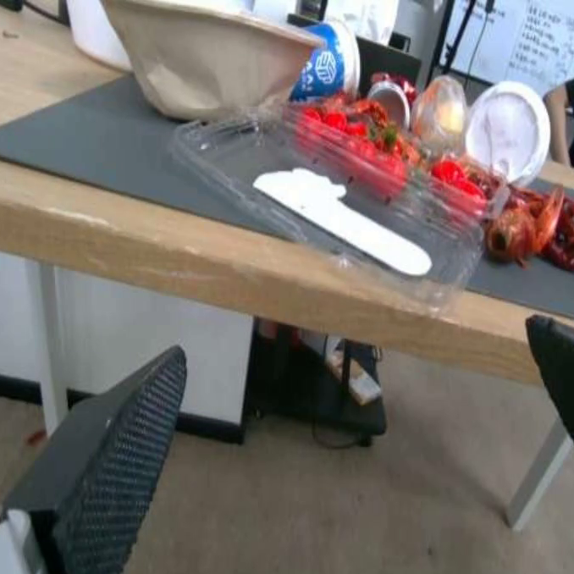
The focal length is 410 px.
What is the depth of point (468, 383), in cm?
163.1
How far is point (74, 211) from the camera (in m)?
0.19
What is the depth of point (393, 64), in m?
0.67
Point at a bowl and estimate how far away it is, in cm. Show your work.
Position in the image: (207, 62)
Edges: (130, 60), (307, 60)
Size in the image = 307 − 130 = 177 px
Real size ≈ 14.2 cm
Distance = focal length × real size ÷ size in the image = 410 × 14.2 ÷ 177 = 32.9 cm
